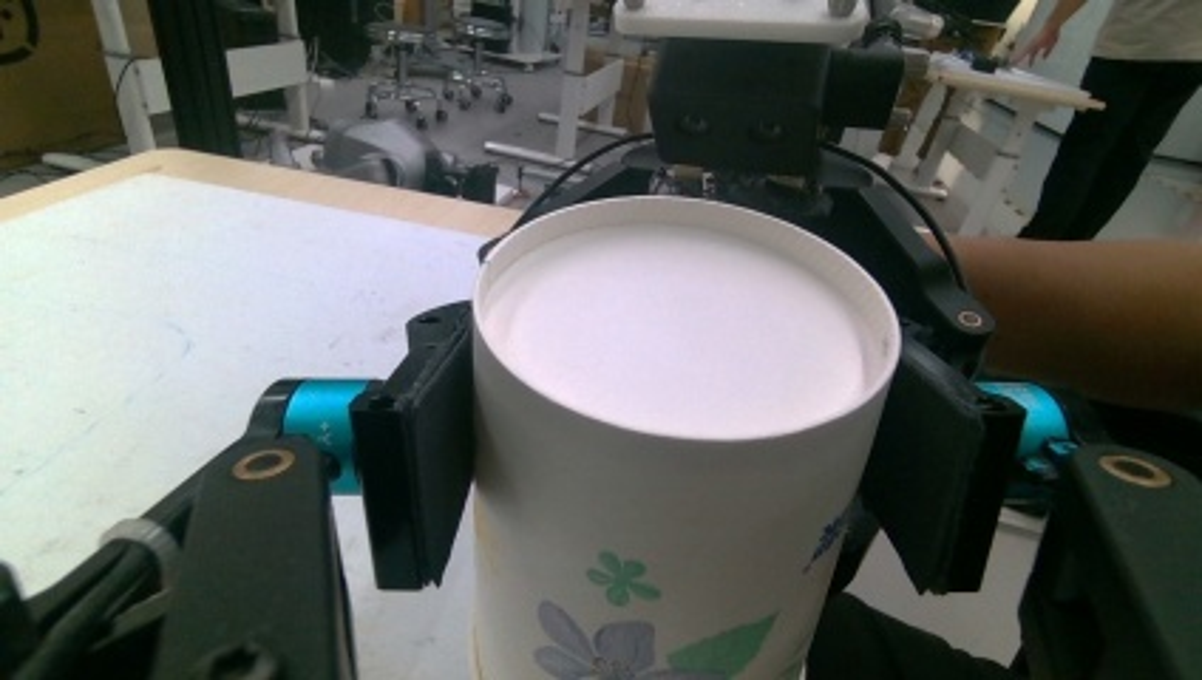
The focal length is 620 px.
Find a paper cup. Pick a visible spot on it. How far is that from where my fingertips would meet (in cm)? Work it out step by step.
Where the fingertips would meet: at (653, 379), depth ≈ 11.4 cm
Paper cup: at (687, 332), depth ≈ 8.1 cm
Ahead = object depth - fingertip depth = 8.1 - 11.4 = -3.3 cm
Right of the fingertips ≈ 0.2 cm
Down from the fingertips ≈ -0.8 cm
Distance = sqrt(ahead^2 + right^2 + down^2) = sqrt((-3.3)^2 + 0.2^2 + (-0.8)^2) = 3.4 cm
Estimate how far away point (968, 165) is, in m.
2.880
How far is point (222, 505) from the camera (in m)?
0.061
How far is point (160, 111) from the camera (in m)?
1.872
